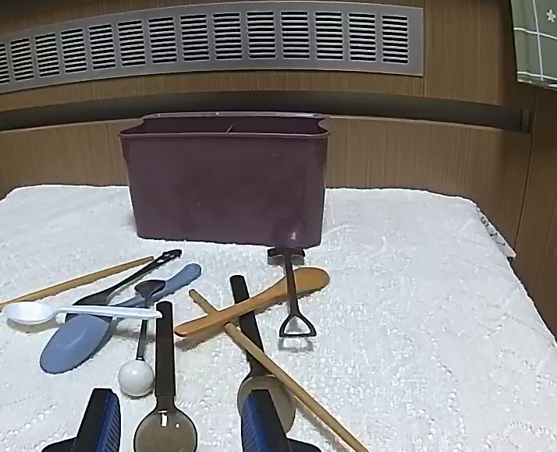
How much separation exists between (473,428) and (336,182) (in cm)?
37.7

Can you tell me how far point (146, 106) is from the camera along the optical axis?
0.558 meters

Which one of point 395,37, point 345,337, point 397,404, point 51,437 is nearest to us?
point 51,437

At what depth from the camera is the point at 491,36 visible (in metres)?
0.499

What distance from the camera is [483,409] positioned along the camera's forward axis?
0.845 feet

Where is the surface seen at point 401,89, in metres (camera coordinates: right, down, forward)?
(0.147, -0.159, 0.533)

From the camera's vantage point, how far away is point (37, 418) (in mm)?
238

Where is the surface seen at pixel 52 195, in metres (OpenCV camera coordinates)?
(-0.285, -0.044, 0.564)

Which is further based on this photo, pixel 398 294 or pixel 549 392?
pixel 398 294

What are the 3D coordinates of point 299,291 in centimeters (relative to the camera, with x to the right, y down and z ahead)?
(1.7, 4.9, 36.4)

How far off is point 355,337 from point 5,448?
23.5 cm

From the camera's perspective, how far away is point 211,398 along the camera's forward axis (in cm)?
26.5

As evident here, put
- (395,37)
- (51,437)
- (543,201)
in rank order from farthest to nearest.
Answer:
(543,201)
(395,37)
(51,437)

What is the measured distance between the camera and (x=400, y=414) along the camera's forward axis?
256 mm

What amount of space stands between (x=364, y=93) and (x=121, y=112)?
29.5cm

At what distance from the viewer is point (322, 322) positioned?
33.8 cm

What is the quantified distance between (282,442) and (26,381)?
0.241m

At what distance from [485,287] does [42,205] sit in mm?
495

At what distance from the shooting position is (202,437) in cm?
23.7

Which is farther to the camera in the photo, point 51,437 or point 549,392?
point 549,392

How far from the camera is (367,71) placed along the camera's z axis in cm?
52.7

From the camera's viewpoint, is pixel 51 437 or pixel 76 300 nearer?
pixel 51 437

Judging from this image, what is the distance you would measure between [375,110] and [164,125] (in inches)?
9.65
